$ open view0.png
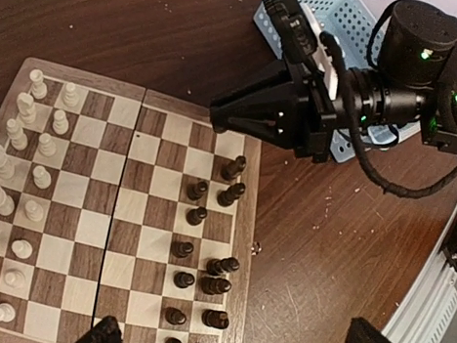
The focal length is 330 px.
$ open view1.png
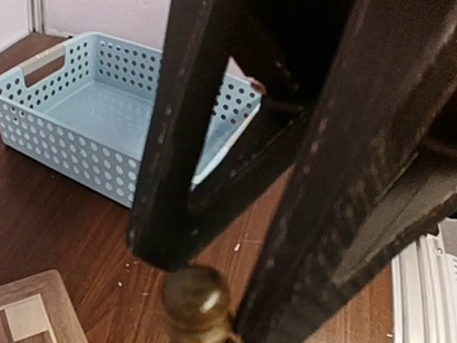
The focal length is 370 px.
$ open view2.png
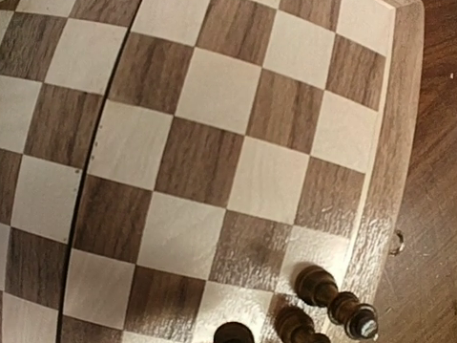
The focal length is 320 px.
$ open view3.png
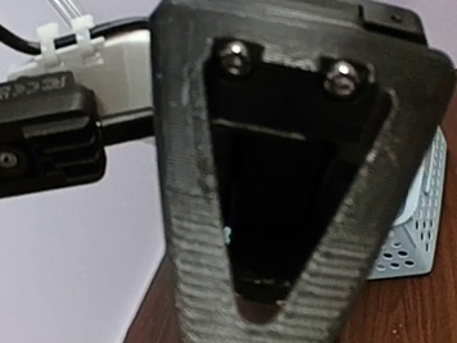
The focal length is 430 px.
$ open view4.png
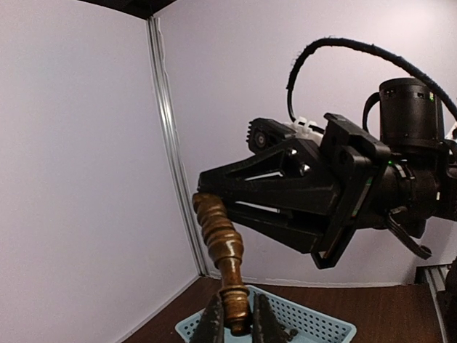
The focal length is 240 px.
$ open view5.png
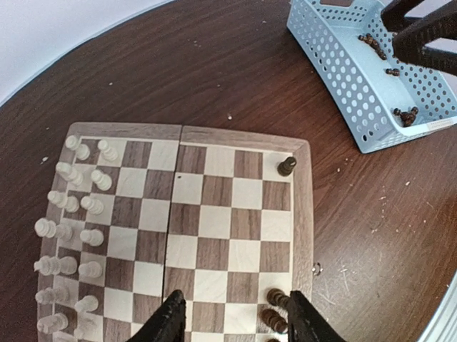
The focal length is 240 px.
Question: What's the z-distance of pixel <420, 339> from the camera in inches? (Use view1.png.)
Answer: 13.1 in.

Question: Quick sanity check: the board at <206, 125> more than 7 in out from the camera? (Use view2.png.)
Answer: No.

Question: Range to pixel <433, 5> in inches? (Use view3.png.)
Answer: 23.8 in.

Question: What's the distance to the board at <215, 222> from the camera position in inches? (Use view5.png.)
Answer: 8.8 in.

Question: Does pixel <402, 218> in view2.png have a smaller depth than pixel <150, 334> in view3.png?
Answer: Yes.

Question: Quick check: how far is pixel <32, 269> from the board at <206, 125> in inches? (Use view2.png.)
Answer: 3.7 in.

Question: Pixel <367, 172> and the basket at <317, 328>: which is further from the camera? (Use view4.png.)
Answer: The basket at <317, 328>.

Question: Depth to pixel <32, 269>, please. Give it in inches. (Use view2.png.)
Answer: 4.5 in.

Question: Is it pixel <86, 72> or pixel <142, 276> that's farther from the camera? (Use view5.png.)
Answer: Pixel <86, 72>.

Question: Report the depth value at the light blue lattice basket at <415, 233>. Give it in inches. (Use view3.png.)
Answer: 13.3 in.

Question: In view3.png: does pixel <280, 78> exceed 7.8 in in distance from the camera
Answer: No.

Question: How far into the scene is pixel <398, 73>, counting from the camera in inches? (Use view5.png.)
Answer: 13.9 in.

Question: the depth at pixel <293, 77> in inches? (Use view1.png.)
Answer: 4.0 in.

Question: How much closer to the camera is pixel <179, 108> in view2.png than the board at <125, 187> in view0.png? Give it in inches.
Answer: 6.9 in.

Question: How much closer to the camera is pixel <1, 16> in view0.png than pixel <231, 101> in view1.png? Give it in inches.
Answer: 6.5 in.

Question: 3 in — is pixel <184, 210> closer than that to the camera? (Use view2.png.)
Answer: No.

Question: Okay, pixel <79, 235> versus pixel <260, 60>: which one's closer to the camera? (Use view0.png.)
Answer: Pixel <79, 235>.

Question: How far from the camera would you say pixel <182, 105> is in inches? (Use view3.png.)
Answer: 3.1 in.

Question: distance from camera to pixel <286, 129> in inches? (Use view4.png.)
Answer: 8.5 in.

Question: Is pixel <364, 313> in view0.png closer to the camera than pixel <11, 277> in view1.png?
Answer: No.

